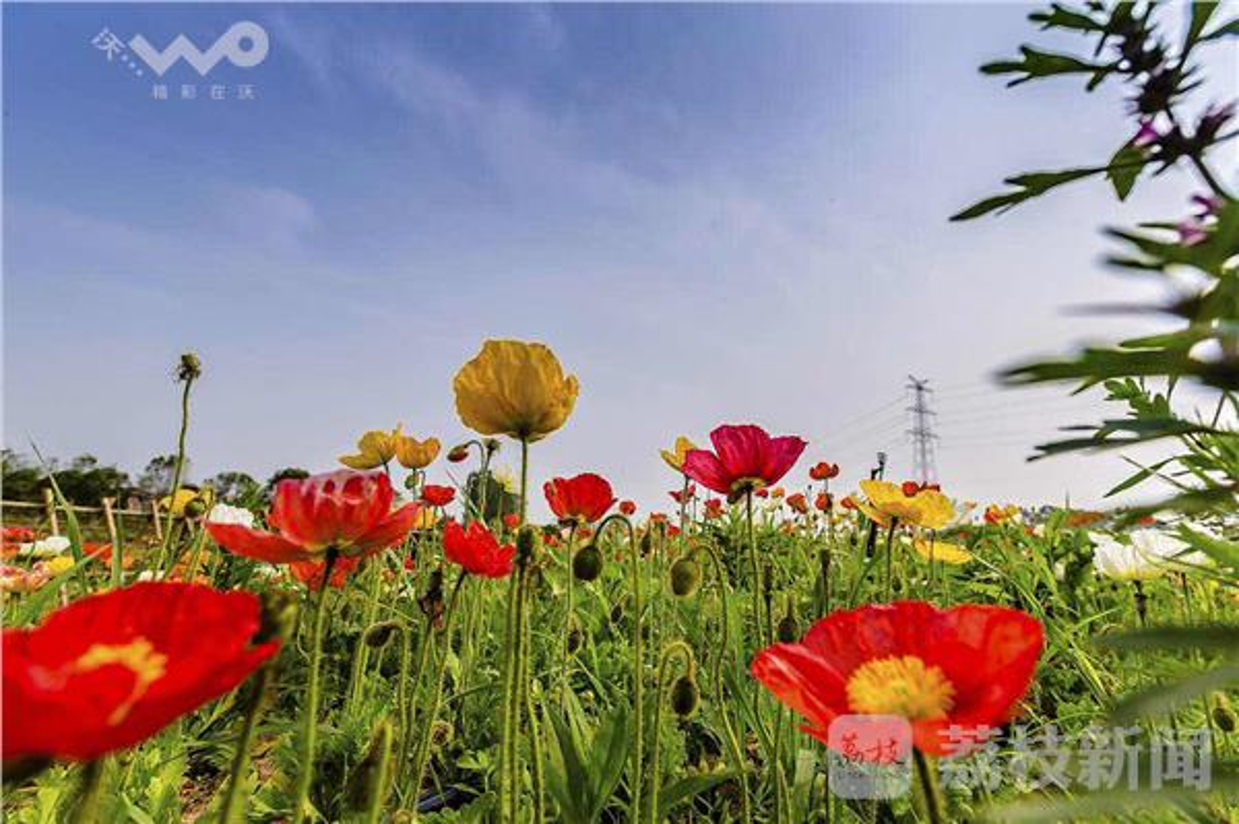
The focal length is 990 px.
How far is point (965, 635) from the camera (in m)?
0.303
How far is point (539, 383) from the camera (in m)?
0.503
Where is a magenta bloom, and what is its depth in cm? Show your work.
Location: (742, 459)
Endpoints: (684, 469), (804, 449)
Span in the image = √((804 - 684)² + (469 - 449)²) = 122 px
Physical span ≈ 7.3 cm
Depth = focal length · physical span / span in the image = 990 · 7.3 / 122 = 59.2 cm
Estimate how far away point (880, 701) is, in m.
0.293
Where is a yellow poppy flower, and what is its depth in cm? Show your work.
Location: (515, 391)
Endpoints: (453, 387), (577, 393)
Span in the image = √((577 - 453)² + (393 - 387)²) = 124 px
Physical span ≈ 6.4 cm
Depth = focal length · physical span / span in the image = 990 · 6.4 / 124 = 51.1 cm
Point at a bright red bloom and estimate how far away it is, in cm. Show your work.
Location: (909, 670)
Endpoints: (754, 674), (1035, 663)
Span in the image = √((1035 - 754)² + (674 - 663)²) = 281 px
Physical span ≈ 8.6 cm
Depth = focal length · physical span / span in the image = 990 · 8.6 / 281 = 30.3 cm
